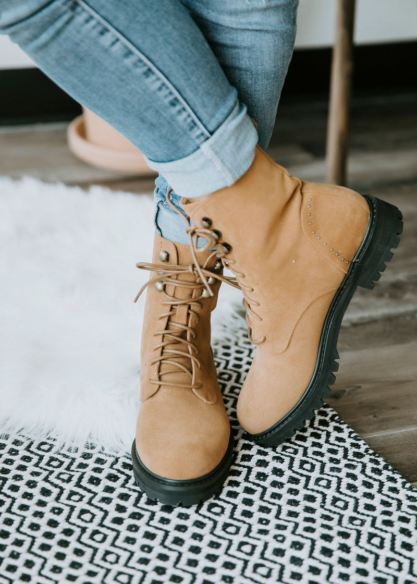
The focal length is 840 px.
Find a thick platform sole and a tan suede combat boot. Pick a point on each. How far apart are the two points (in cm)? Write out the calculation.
Thick platform sole: pixel (337, 310), depth ≈ 88.6 cm
Tan suede combat boot: pixel (293, 282), depth ≈ 85.2 cm
Offset in the image plane ≈ 5.8 cm
Depth offset = 88.6 − 85.2 = 3.4 cm
Straight-line distance = √(offset in the image plane² + depth offset²) = √(5.8² + 3.4²) = 6.7 cm
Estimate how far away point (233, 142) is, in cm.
76.1
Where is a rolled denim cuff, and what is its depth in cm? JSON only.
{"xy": [213, 157], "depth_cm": 75.8}
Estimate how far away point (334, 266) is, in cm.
86.6
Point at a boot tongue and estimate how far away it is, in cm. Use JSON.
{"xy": [181, 316], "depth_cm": 90.5}
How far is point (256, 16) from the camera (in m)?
0.82
